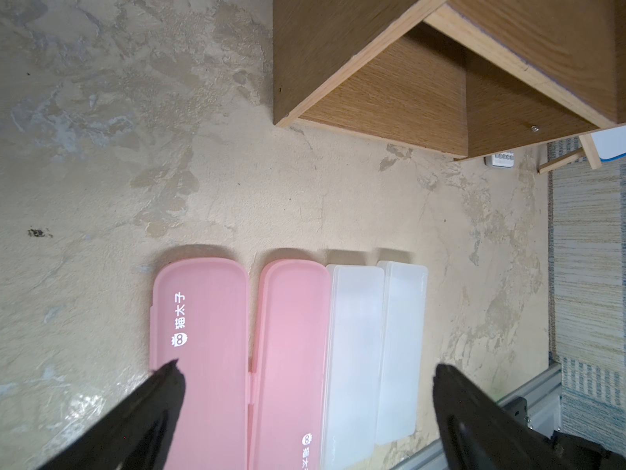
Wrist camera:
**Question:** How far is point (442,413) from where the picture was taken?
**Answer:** Approximately 9.3 centimeters.

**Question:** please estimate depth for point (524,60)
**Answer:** It's 16.2 centimeters away.

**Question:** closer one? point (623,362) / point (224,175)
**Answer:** point (224,175)

